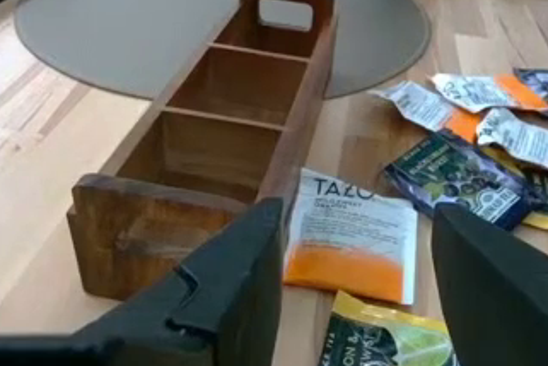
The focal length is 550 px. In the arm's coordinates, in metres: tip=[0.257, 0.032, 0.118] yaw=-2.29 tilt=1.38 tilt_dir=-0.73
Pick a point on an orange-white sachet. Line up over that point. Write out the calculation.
Orange-white sachet: pixel (350, 231)
Spot straight below the gripper: below the picture
Error right in the picture: about 0.015 m
Error up in the picture: about 0.149 m
Picture right, in the arm's axes = (cos(yaw), sin(yaw)) = (cos(-2.29), sin(-2.29)) = (-0.659, -0.752)
Picture up, in the arm's axes = (-sin(yaw), cos(yaw)) = (0.752, -0.659)
Move = error right * picture right + error up * picture up = 0.015 * (-0.659, -0.752) + 0.149 * (0.752, -0.659) = (0.102, -0.109) m
New position = tip + move = (0.257, 0.032) + (0.102, -0.109) = (0.359, -0.077) m
Length of the move = sqrt(0.102^2 + (-0.109)^2) = 0.149 m
Lined up to begin with (within 0.02 m)? 0.149 >= 0.02, so no
